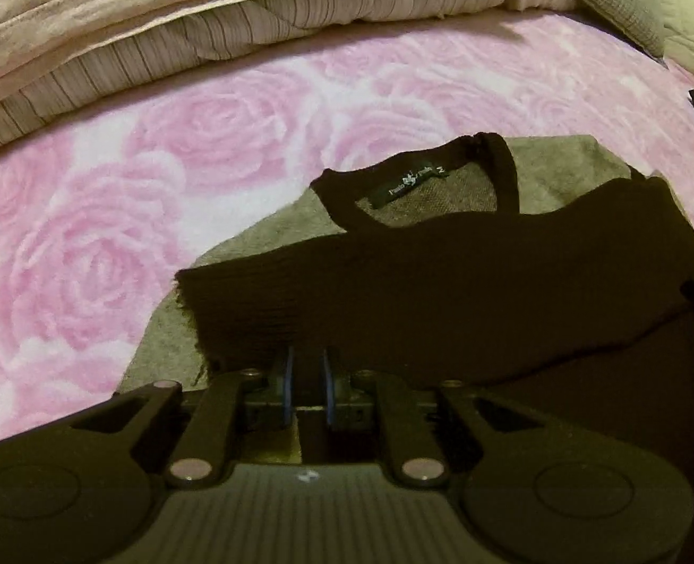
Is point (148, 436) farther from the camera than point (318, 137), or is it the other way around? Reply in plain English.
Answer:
The farther one is point (318, 137).
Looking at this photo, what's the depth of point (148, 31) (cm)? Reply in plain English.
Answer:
The camera is 22.7 centimeters from point (148, 31).
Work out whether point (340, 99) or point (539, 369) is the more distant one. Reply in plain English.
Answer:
Point (340, 99), by depth.
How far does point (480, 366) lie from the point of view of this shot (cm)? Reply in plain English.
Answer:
About 18.4 centimeters.
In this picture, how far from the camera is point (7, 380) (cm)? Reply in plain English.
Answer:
Roughly 14.6 centimeters from the viewpoint.
